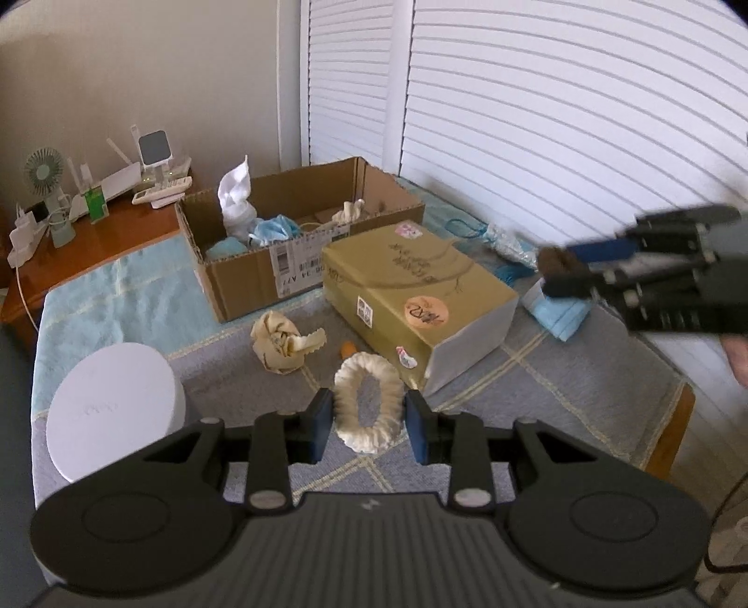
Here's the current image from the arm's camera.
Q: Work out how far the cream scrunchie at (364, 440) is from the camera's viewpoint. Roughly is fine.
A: 14 cm
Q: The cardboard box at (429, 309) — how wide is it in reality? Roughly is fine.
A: 14 cm
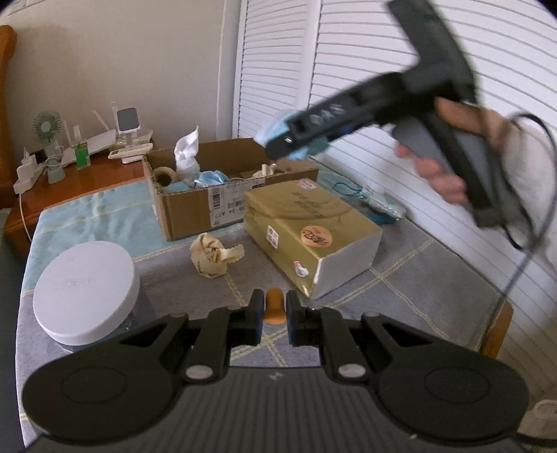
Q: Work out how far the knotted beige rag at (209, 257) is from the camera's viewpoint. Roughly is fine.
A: 25 cm
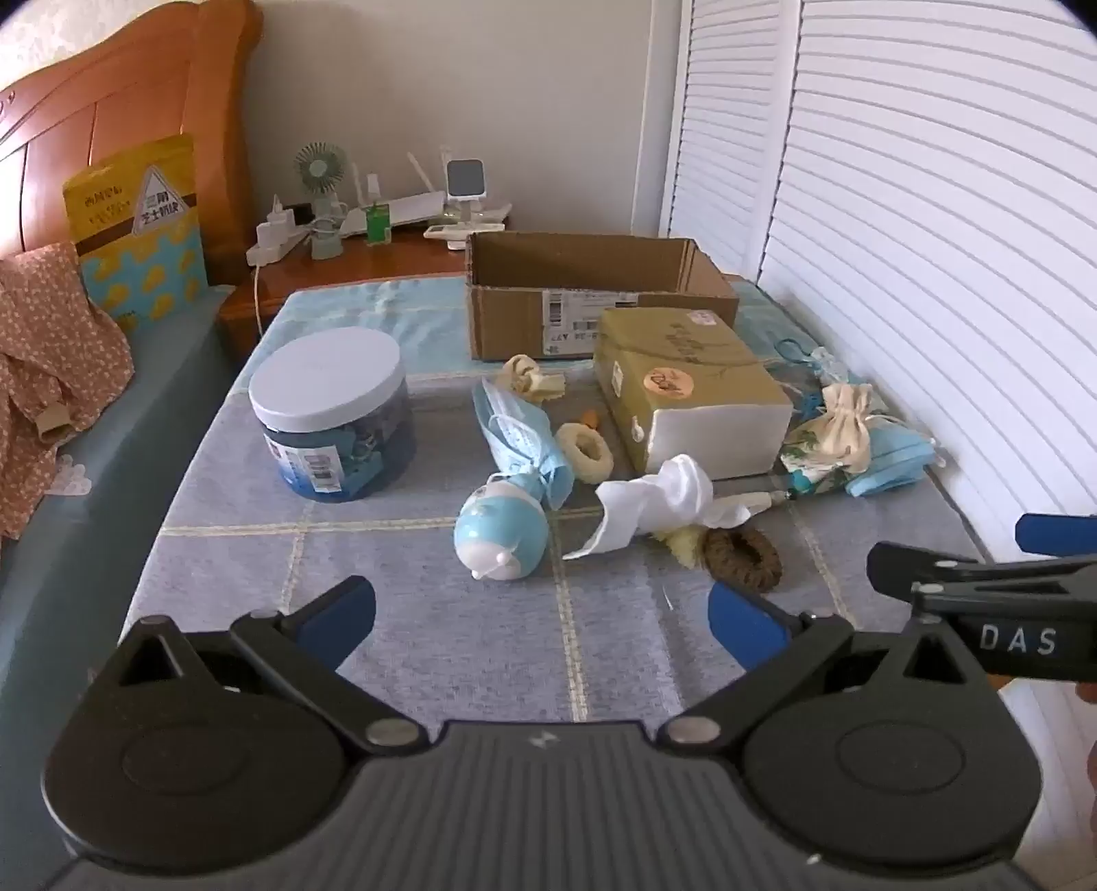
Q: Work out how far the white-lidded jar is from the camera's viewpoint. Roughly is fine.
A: 26 cm
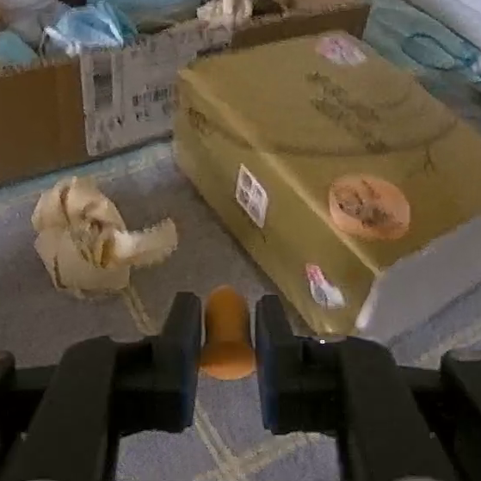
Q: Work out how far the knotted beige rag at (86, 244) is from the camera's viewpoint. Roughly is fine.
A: 24 cm
